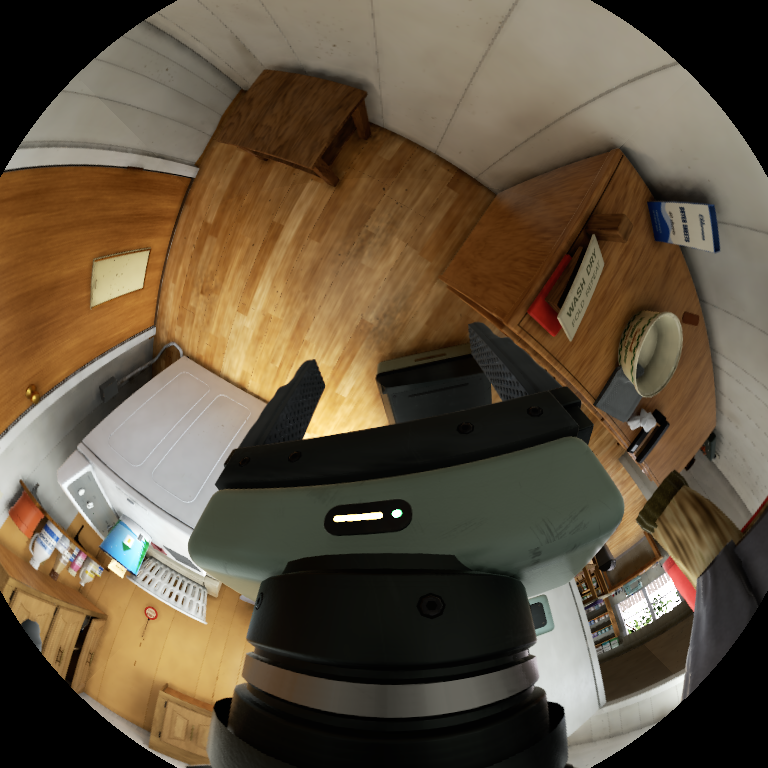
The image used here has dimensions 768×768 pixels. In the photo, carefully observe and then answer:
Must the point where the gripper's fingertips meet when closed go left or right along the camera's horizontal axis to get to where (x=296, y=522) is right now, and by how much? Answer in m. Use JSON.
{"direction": "left", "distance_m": 0.026}

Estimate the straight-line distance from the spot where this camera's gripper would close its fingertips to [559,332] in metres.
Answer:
0.380

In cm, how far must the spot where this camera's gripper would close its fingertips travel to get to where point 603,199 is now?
49.5

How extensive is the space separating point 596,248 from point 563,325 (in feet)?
0.510

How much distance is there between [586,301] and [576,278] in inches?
2.38

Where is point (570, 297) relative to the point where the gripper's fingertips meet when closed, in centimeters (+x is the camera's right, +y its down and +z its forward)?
(26.1, -10.4, 11.2)

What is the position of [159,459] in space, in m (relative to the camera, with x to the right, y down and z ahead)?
(-0.905, 0.304, 0.756)

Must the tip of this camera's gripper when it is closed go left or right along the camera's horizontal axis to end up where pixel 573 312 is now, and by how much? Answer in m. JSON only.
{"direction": "right", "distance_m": 0.279}

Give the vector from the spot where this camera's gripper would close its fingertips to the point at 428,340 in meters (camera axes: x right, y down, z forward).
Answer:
(0.201, -0.183, 1.019)

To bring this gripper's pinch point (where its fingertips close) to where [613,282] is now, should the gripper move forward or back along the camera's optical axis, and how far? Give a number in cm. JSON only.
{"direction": "forward", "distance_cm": 15.1}

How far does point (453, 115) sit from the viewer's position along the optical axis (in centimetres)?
45.9

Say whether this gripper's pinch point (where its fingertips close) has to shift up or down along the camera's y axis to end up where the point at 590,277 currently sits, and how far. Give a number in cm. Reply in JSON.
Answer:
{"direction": "up", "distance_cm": 14.9}

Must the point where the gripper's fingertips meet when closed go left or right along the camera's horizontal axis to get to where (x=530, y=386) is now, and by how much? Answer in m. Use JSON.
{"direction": "right", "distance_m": 0.051}

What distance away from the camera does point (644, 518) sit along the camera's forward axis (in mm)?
316

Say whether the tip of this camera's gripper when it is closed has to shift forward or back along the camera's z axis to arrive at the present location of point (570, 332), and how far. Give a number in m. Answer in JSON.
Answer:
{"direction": "forward", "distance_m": 0.147}

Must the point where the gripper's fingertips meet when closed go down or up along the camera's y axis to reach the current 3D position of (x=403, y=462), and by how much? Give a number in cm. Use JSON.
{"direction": "down", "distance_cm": 3.9}

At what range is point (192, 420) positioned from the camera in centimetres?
99.7

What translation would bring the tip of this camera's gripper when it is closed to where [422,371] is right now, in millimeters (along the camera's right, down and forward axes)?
(148, -30, 859)

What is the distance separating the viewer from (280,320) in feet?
3.844

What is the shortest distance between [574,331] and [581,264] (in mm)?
108
